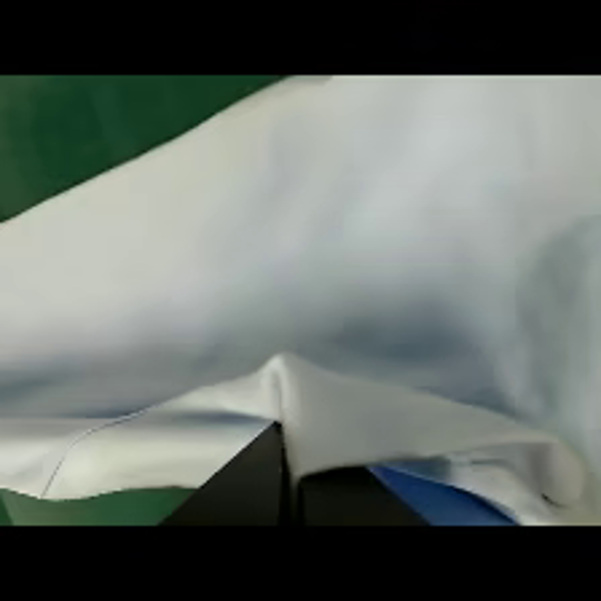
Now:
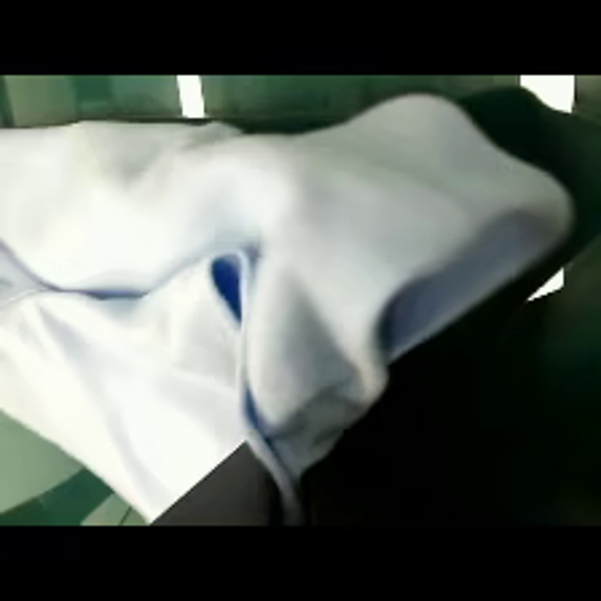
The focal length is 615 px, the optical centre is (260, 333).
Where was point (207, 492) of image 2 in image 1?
on the gripper
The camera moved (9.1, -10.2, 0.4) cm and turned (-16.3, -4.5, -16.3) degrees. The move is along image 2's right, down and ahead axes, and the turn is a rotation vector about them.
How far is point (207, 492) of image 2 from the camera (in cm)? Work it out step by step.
In image 1: it moves with the camera, so can't triangulate
Depth: about 14.1 cm
